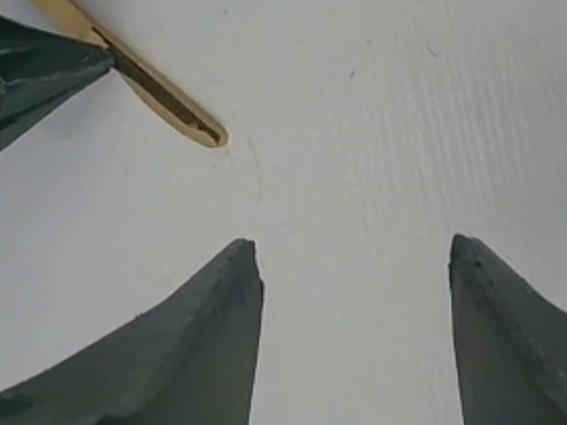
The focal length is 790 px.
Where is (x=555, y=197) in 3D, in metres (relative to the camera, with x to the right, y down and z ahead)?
(0.108, -0.006, 0.304)

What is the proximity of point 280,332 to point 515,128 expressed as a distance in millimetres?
167

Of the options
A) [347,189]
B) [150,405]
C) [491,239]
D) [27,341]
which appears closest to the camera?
[150,405]

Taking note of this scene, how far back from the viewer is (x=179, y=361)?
0.294 feet

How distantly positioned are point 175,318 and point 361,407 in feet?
0.981

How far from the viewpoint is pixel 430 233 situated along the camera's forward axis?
1.124ft

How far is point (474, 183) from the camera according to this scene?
1.063 ft

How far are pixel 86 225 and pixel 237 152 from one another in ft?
0.432

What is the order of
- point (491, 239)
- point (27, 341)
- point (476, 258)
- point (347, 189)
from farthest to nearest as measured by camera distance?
point (27, 341) > point (347, 189) > point (491, 239) > point (476, 258)

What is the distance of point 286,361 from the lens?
0.410 meters

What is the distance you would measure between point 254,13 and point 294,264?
0.123 m

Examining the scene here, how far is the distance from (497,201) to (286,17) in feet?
0.426

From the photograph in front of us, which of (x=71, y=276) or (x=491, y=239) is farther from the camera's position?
(x=71, y=276)

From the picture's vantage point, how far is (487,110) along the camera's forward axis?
0.314m

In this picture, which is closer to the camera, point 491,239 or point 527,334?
point 527,334

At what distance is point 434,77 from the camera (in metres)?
0.325

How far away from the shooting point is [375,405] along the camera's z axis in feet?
1.252

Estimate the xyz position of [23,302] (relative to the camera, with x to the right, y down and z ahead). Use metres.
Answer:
(-0.169, 0.058, 0.541)

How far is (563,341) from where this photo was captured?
0.301 feet

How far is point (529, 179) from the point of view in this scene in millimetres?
308

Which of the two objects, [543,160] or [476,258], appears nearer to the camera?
[476,258]

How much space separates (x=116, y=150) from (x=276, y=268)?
0.402 ft

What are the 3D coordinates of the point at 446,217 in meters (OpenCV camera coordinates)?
(0.070, 0.002, 0.336)
